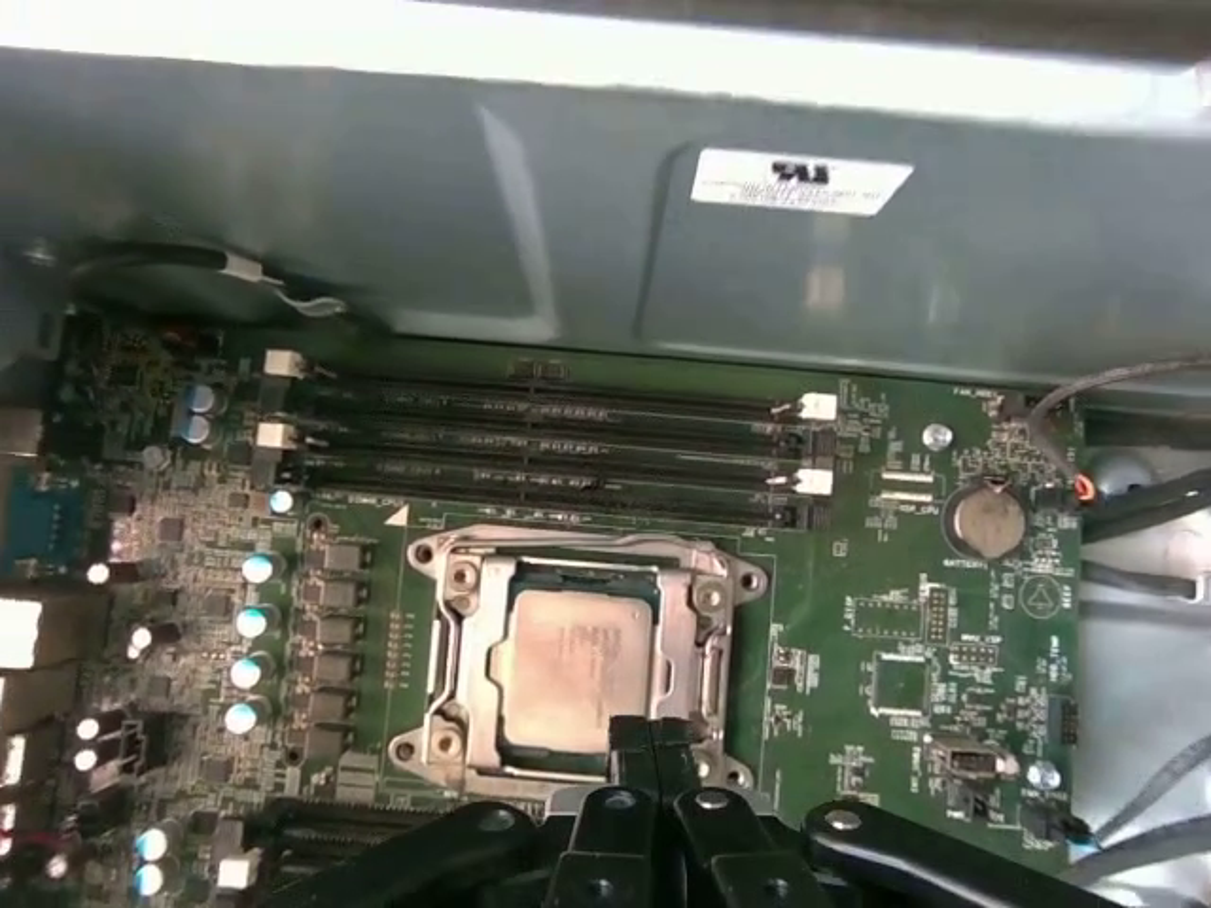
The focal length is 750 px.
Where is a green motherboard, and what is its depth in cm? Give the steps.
Location: (880, 530)
Endpoints: (112, 613), (1075, 613)
Span in the image = 1075 − 112 = 963 px
True span ≈ 27.9 cm
Depth = focal length × true span ÷ span in the image = 750 × 27.9 ÷ 963 = 21.7 cm
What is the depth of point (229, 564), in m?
0.216
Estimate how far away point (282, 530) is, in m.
0.217
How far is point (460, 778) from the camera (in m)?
0.210
